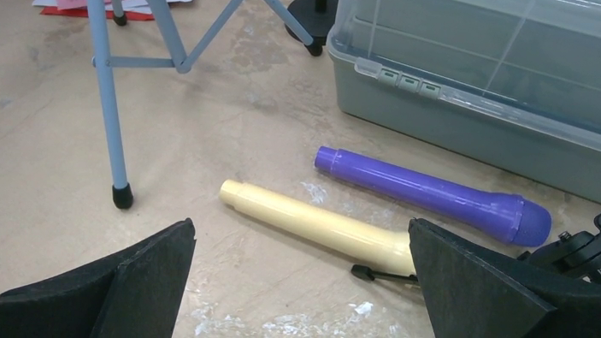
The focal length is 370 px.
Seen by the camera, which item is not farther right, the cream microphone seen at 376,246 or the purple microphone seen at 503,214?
the cream microphone
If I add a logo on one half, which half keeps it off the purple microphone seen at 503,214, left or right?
left
